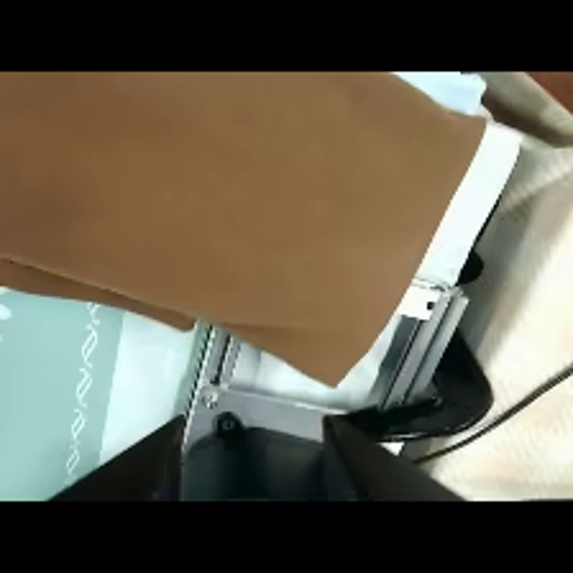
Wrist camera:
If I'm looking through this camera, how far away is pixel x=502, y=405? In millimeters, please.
471 millimeters.

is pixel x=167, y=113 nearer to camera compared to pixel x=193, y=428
Yes.

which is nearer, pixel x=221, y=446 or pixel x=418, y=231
Pixel x=418, y=231.

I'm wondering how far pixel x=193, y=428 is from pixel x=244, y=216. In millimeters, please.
183 millimeters.

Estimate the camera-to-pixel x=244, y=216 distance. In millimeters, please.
373 millimeters.

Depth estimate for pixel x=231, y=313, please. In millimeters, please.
402 millimeters.

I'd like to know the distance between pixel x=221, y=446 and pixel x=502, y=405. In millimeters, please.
227 millimeters.

